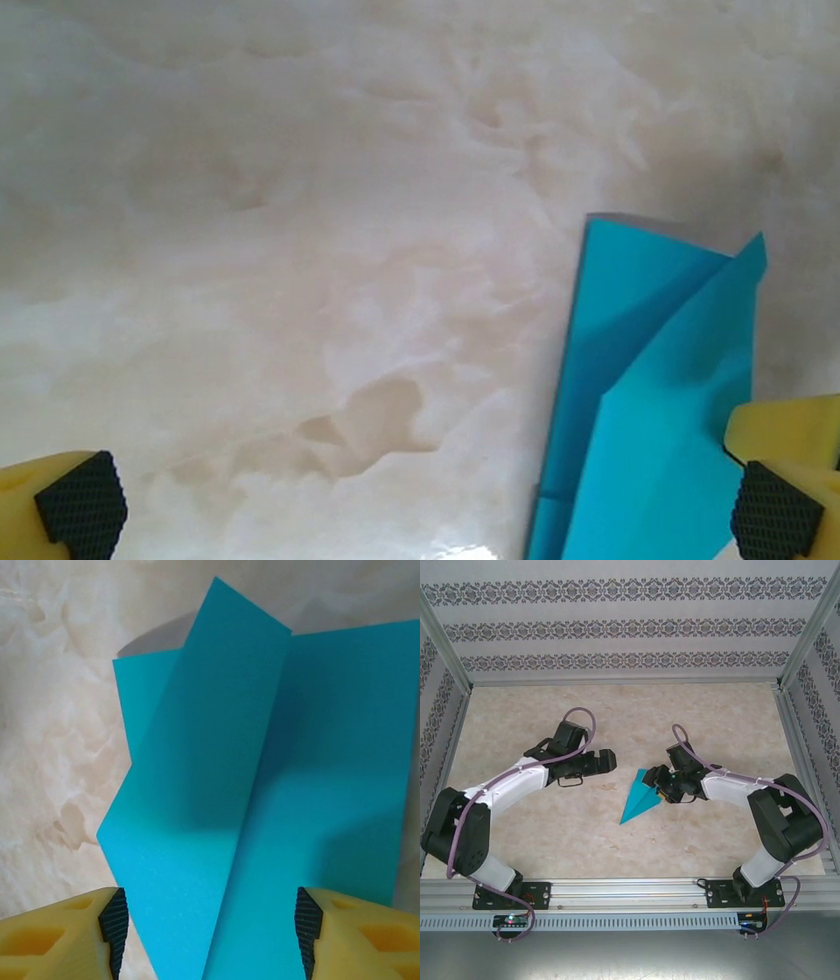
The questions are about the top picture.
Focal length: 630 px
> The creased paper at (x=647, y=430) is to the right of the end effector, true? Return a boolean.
True
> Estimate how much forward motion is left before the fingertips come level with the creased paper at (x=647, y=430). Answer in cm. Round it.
11 cm
